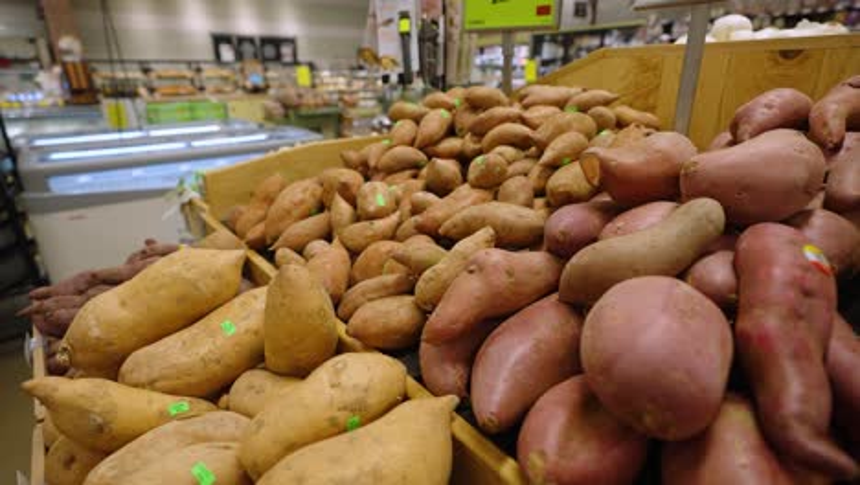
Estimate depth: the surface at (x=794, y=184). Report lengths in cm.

40.8 cm

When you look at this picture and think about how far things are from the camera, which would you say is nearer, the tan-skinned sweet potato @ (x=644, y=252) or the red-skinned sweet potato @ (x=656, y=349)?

the red-skinned sweet potato

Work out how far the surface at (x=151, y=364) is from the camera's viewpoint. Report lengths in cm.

59.8 cm

